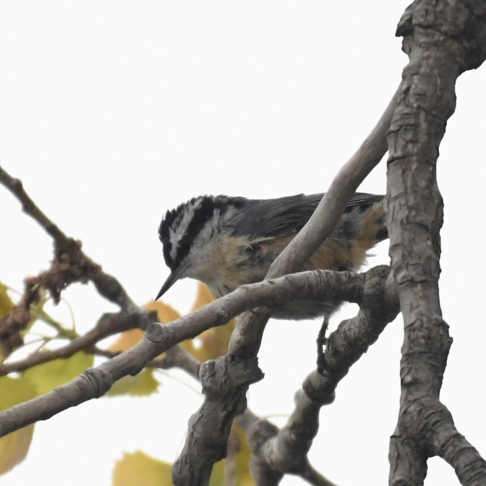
**What's the depth to the yellow leaf at pixel [212, 335]?
(A) 23cm
(B) 13cm
(C) 41cm**
C

